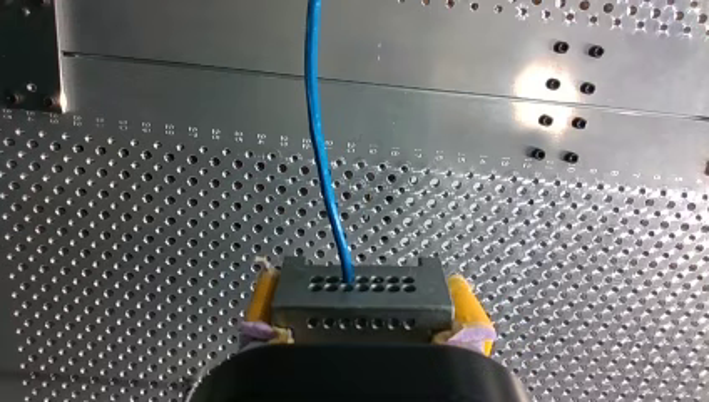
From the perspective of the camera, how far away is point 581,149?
0.451 meters

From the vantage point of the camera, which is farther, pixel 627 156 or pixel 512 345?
pixel 512 345

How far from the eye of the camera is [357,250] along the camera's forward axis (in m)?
0.479

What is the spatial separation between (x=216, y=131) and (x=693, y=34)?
41.3 cm

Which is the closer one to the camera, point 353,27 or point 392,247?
point 353,27

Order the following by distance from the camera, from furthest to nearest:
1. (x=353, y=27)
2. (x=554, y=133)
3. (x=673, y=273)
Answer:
1. (x=673, y=273)
2. (x=554, y=133)
3. (x=353, y=27)

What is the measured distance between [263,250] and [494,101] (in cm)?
25.0

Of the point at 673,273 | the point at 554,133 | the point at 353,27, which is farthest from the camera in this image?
the point at 673,273

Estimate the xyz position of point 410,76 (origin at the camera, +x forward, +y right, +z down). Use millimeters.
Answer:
(430, 46, -118)

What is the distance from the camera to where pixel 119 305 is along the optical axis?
0.497 metres

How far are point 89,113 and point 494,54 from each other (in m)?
0.350

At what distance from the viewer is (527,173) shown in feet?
1.500

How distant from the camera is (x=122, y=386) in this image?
52.3 cm

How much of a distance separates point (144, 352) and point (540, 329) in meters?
0.400

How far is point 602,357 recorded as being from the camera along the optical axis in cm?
51.8

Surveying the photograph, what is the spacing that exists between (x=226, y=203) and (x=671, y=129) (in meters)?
0.403

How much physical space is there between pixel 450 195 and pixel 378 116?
0.098m

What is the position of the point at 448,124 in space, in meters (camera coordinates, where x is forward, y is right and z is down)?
(0.443, 0.081, -0.079)

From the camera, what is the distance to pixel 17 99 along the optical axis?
0.426 meters

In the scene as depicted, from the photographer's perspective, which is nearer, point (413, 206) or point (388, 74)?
point (388, 74)

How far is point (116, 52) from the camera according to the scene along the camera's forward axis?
1.384 feet

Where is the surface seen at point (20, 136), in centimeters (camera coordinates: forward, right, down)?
(44.3, -29.4, -6.9)

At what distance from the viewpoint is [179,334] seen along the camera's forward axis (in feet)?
1.657
